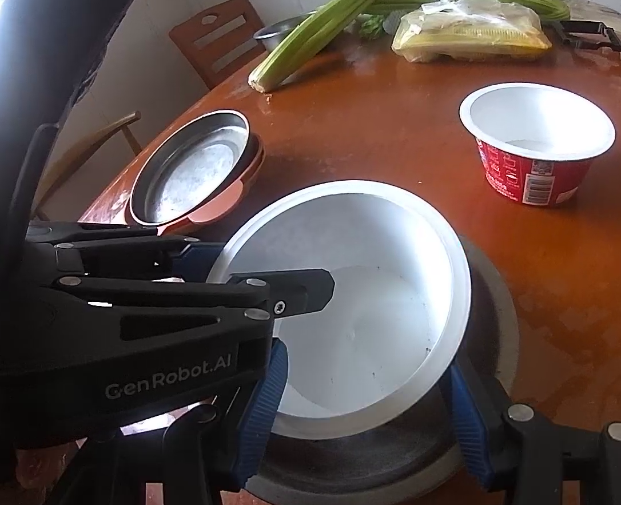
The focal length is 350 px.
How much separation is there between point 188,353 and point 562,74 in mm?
479

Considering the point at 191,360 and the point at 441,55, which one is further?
the point at 441,55

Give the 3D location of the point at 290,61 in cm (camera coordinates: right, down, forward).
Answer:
(-3.8, -28.2, 46.8)

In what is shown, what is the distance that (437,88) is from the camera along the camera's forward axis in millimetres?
351

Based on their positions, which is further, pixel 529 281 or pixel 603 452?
pixel 529 281

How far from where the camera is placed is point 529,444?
0.057 m

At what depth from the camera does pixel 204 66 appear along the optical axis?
3.467ft

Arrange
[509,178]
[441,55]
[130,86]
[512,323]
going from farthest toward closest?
1. [130,86]
2. [441,55]
3. [509,178]
4. [512,323]

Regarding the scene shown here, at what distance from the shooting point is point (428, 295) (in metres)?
0.147

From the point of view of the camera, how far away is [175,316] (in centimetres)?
7.9

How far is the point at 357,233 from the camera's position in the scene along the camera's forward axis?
6.54 inches

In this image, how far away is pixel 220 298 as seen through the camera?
0.323 feet

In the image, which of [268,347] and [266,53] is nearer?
[268,347]

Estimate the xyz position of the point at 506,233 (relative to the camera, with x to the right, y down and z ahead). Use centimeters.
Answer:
(12.3, -1.3, 19.6)

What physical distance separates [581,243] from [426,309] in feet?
0.390

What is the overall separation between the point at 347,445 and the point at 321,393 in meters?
0.044

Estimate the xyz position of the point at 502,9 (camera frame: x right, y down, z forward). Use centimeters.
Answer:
(26.6, -36.4, 36.8)

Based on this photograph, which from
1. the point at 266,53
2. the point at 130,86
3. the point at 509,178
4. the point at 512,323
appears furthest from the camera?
the point at 130,86

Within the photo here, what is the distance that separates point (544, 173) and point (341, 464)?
186 mm

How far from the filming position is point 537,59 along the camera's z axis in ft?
1.157

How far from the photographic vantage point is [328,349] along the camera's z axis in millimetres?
164

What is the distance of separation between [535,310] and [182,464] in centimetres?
17.6
